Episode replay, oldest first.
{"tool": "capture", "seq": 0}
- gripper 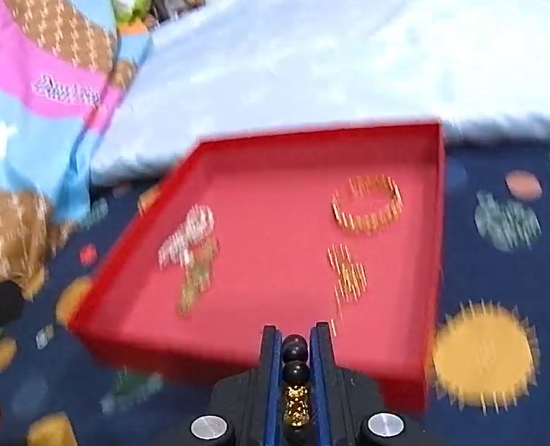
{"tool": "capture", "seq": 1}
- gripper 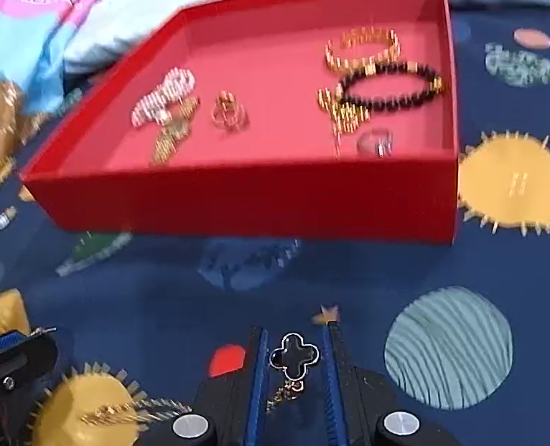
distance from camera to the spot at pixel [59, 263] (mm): 249
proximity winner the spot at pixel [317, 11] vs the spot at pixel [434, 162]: spot at pixel [434, 162]
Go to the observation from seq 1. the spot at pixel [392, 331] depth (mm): 165
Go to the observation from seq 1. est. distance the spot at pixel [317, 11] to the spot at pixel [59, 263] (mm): 282
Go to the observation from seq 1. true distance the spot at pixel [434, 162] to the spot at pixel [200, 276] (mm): 118
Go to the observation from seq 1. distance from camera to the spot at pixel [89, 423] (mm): 173
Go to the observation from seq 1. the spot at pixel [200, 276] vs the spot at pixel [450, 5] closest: spot at pixel [200, 276]
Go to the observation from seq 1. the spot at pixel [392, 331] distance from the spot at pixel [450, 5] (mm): 312
